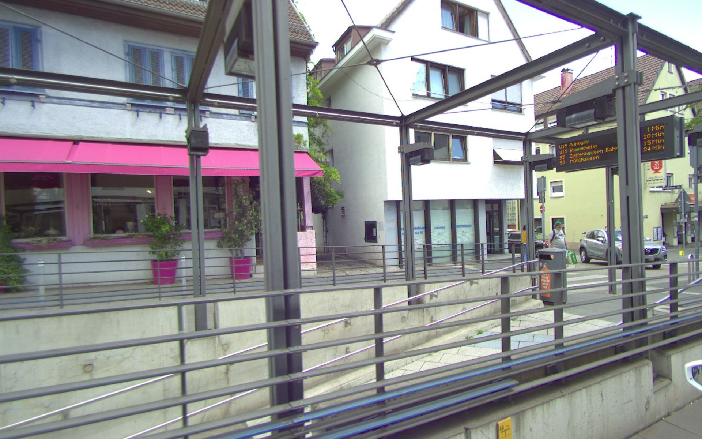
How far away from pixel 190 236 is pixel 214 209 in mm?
9281

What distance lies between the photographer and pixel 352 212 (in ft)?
52.5

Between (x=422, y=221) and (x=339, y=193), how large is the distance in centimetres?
366

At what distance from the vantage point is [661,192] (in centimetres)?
2556

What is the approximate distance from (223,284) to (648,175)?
88.8ft

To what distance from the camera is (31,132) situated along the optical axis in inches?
335

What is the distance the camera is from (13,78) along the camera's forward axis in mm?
3270

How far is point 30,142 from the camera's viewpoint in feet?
27.1

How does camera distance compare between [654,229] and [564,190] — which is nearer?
[654,229]

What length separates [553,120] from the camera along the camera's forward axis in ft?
10.9

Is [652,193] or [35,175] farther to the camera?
[652,193]

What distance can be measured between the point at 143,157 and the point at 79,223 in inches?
96.6

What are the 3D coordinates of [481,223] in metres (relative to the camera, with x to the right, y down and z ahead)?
(5.82, 0.05, 16.38)

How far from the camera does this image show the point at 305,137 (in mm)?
12050

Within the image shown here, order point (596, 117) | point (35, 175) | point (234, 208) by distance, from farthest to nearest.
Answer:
point (35, 175), point (234, 208), point (596, 117)

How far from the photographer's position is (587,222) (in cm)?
2649

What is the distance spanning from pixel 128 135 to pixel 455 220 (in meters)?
12.3

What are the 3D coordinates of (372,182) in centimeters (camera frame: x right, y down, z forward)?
(72, -152, 1432)

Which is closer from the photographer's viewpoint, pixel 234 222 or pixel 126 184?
pixel 234 222

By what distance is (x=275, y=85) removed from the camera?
134 cm

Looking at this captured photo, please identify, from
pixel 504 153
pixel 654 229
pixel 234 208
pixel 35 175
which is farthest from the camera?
pixel 654 229

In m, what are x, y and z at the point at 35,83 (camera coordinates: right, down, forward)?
(-2.99, -1.25, 3.39)

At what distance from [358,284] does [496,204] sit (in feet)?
39.5
